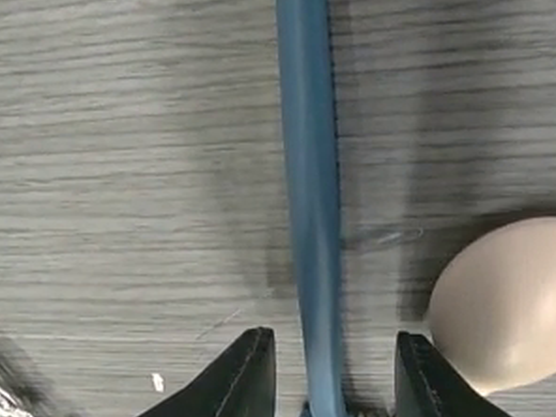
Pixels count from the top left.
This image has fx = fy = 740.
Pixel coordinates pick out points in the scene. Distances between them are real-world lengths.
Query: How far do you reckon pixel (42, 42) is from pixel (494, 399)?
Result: About 11.9 cm.
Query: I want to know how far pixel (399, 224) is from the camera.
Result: Estimated at 12.9 cm.
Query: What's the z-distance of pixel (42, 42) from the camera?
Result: Approximately 11.6 cm.
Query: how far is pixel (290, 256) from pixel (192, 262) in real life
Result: Straight line: 2.0 cm.
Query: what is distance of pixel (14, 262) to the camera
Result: It's roughly 15.8 cm from the lens.
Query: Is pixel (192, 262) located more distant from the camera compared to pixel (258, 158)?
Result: yes
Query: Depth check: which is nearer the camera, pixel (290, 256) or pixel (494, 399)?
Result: I'd say pixel (290, 256).
